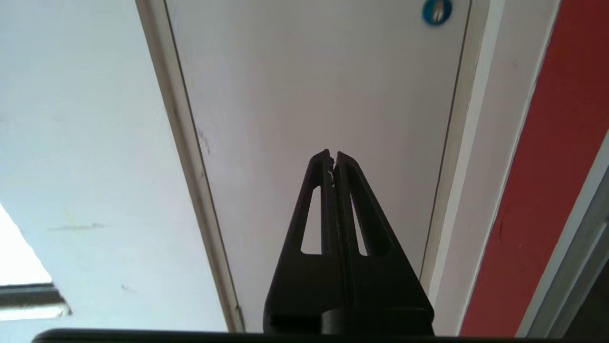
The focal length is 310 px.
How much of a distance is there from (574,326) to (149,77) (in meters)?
0.91

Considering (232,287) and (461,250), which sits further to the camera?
(232,287)

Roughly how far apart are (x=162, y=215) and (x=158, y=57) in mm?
329

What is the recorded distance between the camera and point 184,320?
852mm

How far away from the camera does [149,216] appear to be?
26.77 inches

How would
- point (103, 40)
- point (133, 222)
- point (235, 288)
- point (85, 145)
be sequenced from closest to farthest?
1. point (103, 40)
2. point (85, 145)
3. point (133, 222)
4. point (235, 288)

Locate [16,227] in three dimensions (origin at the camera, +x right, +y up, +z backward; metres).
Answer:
(-0.652, -0.119, -0.694)

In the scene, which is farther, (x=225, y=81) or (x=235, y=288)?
(x=235, y=288)

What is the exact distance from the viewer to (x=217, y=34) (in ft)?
1.76

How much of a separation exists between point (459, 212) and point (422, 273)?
0.733 ft

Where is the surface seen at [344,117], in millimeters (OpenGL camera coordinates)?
(77, 113, -609)

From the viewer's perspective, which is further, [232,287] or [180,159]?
[232,287]

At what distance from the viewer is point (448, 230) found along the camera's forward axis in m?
0.71

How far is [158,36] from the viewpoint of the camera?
21.14 inches

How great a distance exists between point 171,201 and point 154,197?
1.42 inches

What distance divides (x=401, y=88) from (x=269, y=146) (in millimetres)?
282

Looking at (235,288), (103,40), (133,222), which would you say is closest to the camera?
(103,40)

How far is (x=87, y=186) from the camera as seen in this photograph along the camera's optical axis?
64.3cm

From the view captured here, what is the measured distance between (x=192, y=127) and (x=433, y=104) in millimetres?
475

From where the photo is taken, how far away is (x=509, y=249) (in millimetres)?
633

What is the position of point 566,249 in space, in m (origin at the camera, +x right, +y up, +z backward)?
(0.421, -0.120, -0.493)

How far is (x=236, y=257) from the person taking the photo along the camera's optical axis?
781 mm

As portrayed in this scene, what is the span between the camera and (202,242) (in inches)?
28.24
